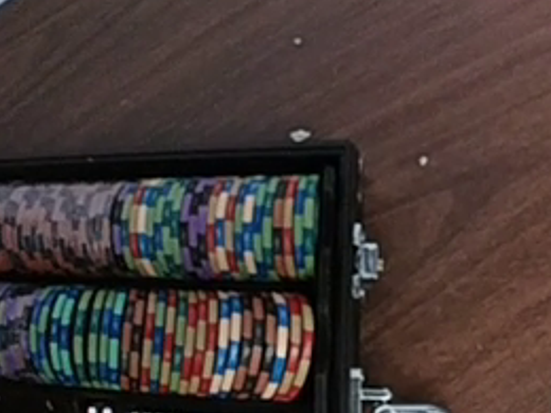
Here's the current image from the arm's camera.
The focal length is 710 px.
1. Tell me the distance from the camera to point (270, 81). Answer in a sentence.
Seen from the camera, point (270, 81) lies at a depth of 32.1 centimeters.
2. what is distance of point (170, 403) to the camera
Tell me briefly.
Point (170, 403) is at a depth of 26.0 centimeters.
3. please estimate depth for point (435, 280)
Tell me briefly.
The camera sees point (435, 280) at a depth of 27.4 centimeters.
4. What's the z-distance of point (204, 51) from the camera? Tell me briefly.
Point (204, 51) has a depth from the camera of 33.6 centimeters.
